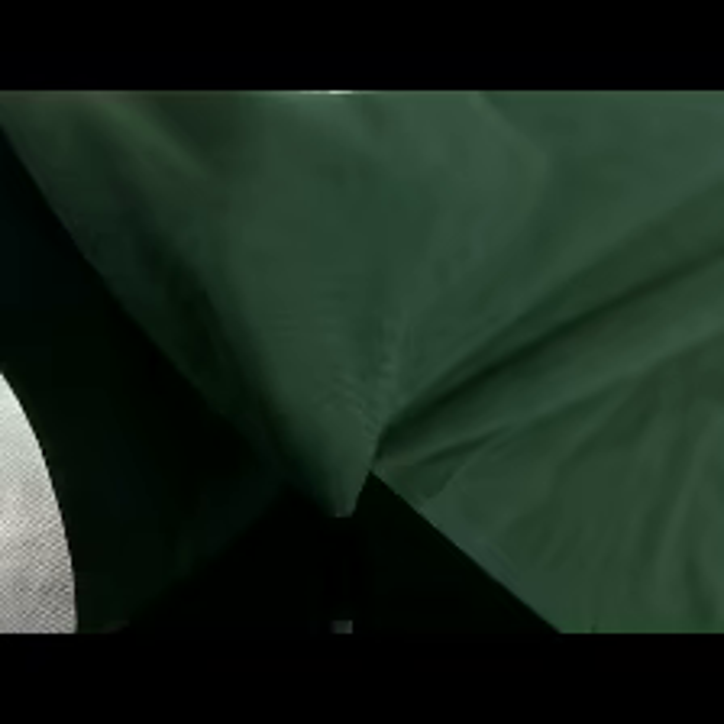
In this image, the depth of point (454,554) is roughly 126 mm.
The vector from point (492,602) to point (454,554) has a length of 15 mm.
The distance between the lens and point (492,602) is 113 mm.
